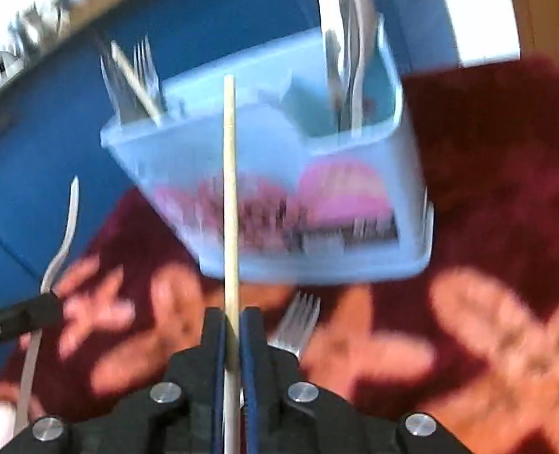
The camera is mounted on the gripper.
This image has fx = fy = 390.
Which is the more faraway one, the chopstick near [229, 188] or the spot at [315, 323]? the spot at [315, 323]
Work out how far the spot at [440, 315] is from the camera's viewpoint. 8.3 inches
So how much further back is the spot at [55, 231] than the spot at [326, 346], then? 17.1 inches
